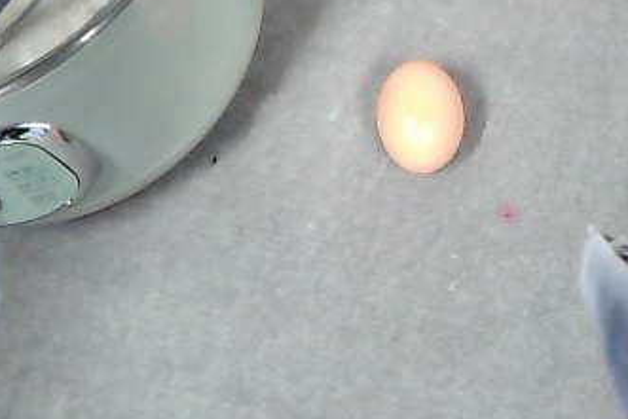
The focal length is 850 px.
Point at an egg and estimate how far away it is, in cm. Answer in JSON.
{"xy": [420, 109], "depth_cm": 40.8}
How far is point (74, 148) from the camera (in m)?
0.38
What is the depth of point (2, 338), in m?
0.44
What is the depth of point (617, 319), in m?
0.12
